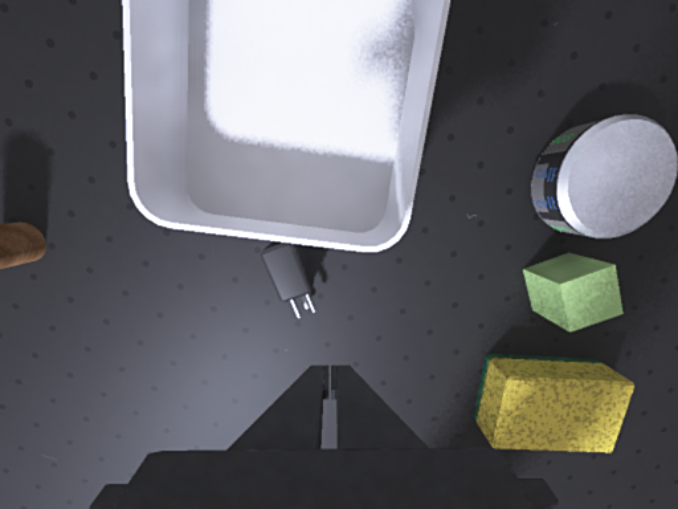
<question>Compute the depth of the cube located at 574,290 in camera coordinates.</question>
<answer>8.2 inches from the camera.</answer>
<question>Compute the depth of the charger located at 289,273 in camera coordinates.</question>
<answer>8.2 inches from the camera.</answer>
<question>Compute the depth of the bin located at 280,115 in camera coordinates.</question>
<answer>8.3 inches from the camera.</answer>
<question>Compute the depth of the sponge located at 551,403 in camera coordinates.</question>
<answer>9.3 inches from the camera.</answer>
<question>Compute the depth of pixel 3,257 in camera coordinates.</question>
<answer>7.9 inches from the camera.</answer>
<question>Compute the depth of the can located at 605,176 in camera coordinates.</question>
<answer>7.7 inches from the camera.</answer>
